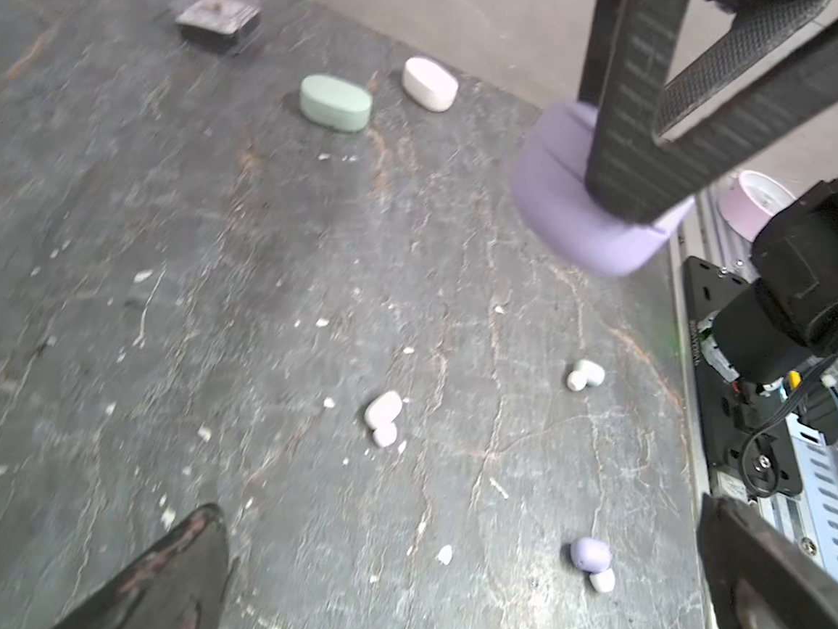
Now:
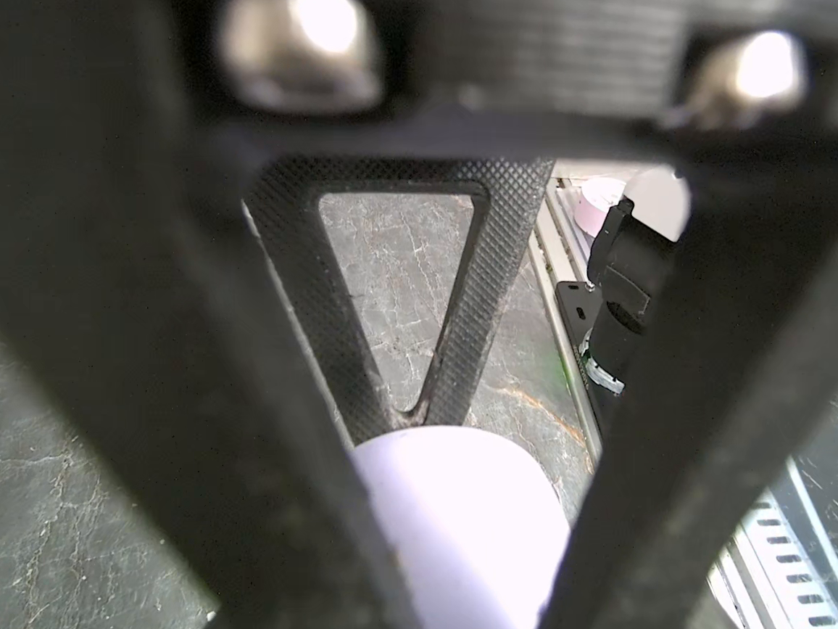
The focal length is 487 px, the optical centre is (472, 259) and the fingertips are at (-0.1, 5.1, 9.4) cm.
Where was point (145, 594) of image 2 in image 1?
[277, 359]
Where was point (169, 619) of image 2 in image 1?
[294, 389]
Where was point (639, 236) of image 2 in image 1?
[833, 219]
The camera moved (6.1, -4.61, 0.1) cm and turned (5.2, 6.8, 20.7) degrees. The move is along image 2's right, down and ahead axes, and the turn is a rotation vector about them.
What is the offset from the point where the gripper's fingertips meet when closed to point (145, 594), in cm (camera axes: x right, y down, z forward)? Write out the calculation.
Same point in image 1: (277, 359)
Lens distortion: small
With the camera's turn undone = (277, 359) rotated by (-5.2, -6.8, -20.7) degrees = (262, 491)
Shift in x = 262 - 145 = 117 px
Pixels from centre = 262 - 472 = -210 px
Depth = (focal length * move right - pixels from centre * move ahead) / shift = (487 * 6.1 - (-210) * 0.1) / 117 = (2970.7 - (-21)) / 117 = 2991.7 / 117 = 25.6 cm
Right of the camera ≈ -17.2 cm
Down from the camera ≈ 16.5 cm
From the fingertips = (right, down, depth) - fingertips = (-17.2, 16.5, 25.6) - (-0.1, 5.1, 9.4) = (-17.1, 11.4, 16.2) cm
Is that point where the fingertips would close? no
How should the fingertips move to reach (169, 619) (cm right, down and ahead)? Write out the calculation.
Same point in image 1: (294, 389)
Lens distortion: small
With the camera's turn undone = (294, 389) rotated by (-5.2, -6.8, -20.7) degrees = (291, 515)
Shift in x = 291 - 169 = 122 px
Pixels from centre = 291 - 472 = -181 px
Depth = (focal length * move right - pixels from centre * move ahead) / shift = (487 * 6.1 - (-181) * 0.1) / 122 = (2970.7 - (-18.1)) / 122 = 2988.8 / 122 = 24.5 cm
Right of the camera ≈ -15.2 cm
Down from the camera ≈ 17.0 cm
From the fingertips = (right, down, depth) - fingertips = (-15.2, 17.0, 24.5) - (-0.1, 5.1, 9.4) = (-15.1, 11.9, 15.1) cm
Is that point where the fingertips would close? no
